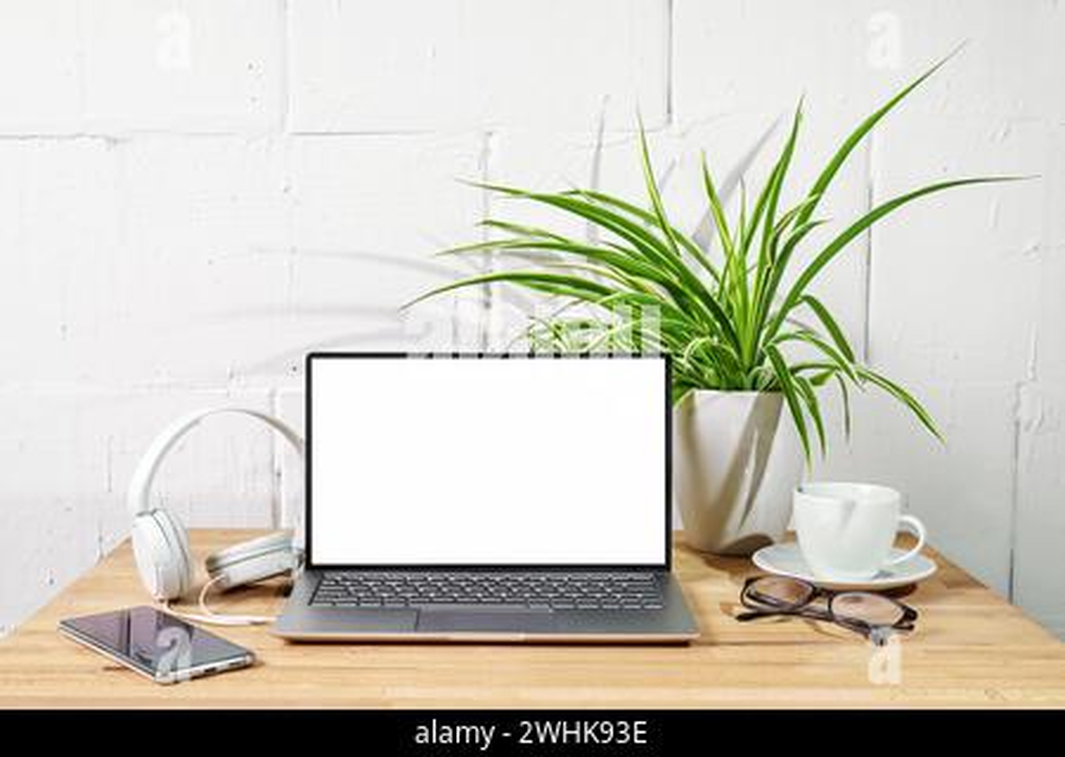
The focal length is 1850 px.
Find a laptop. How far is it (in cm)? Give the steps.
Position in the image: (488, 500)
Opposite edges: (308, 495), (668, 505)
Apparent span = sqrt((668 - 308)**2 + (505 - 495)**2) = 360 px
True span ~ 30.2 cm
Depth = focal length * true span / apparent span = 1850 * 30.2 / 360 = 155.2 cm
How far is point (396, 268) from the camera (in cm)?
180.4
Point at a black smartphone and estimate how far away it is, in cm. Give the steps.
Position in the image: (157, 644)
Opposite edges: (60, 623), (254, 661)
Apparent span = sqrt((254 - 60)**2 + (661 - 623)**2) = 198 px
True span ~ 14.5 cm
Depth = focal length * true span / apparent span = 1850 * 14.5 / 198 = 135.5 cm
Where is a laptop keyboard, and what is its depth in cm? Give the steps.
Position in the image: (491, 590)
Opposite edges: (315, 590), (661, 592)
Apparent span = sqrt((661 - 315)**2 + (592 - 590)**2) = 346 px
True span ~ 27.7 cm
Depth = focal length * true span / apparent span = 1850 * 27.7 / 346 = 148.1 cm
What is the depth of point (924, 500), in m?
1.83
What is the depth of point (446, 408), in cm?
155.4
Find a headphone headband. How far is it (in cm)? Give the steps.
Position in the image: (176, 436)
Opposite edges: (126, 490), (270, 415)
Apparent span = sqrt((270 - 126)**2 + (490 - 415)**2) = 162 px
True span ~ 13.4 cm
Depth = focal length * true span / apparent span = 1850 * 13.4 / 162 = 153.0 cm
